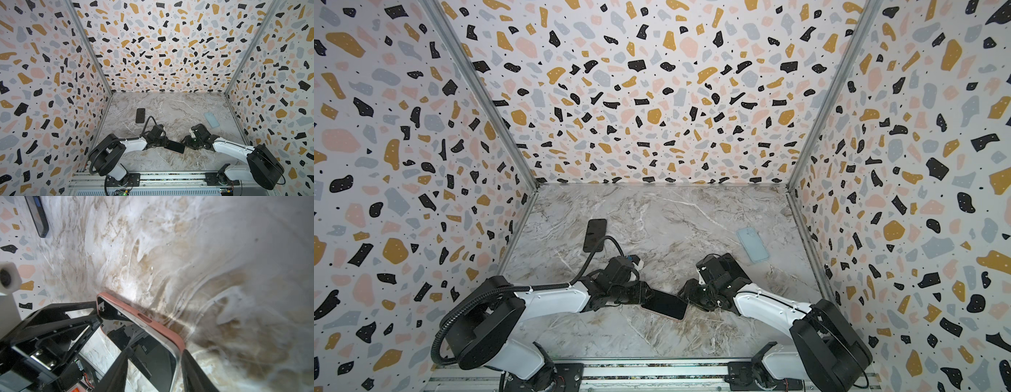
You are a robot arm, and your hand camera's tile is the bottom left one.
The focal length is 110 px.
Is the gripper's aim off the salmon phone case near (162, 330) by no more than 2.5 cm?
yes
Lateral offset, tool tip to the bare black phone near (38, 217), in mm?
left: 271 mm
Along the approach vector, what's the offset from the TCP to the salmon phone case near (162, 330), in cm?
2.3 cm
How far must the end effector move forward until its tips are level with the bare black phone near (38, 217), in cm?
24.8 cm
